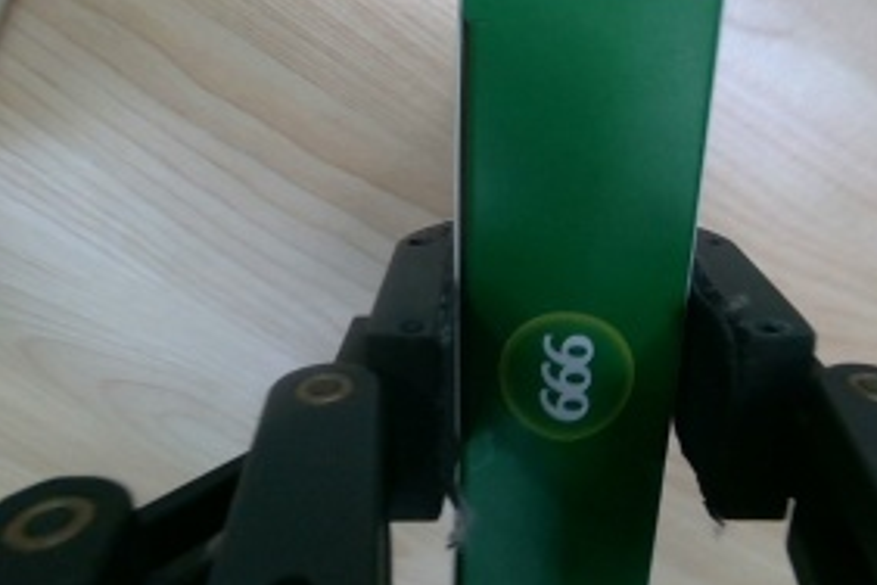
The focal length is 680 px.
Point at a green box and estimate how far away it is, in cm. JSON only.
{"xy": [586, 35], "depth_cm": 7.7}
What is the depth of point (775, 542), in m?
0.260
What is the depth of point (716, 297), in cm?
8.5
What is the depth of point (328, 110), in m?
0.210
